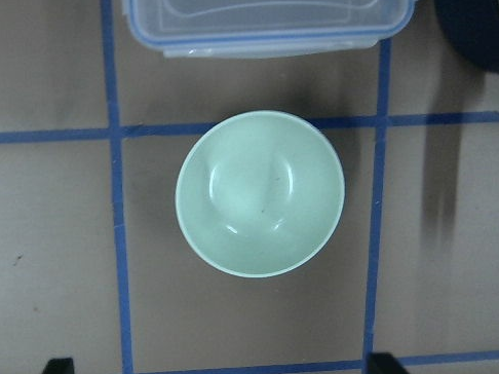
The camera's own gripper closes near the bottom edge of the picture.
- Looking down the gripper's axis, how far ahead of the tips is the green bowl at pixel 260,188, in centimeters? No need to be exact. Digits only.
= 28
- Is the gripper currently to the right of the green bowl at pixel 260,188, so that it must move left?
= Nope.
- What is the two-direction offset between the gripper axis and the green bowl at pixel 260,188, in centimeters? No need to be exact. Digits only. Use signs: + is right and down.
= (6, -3)
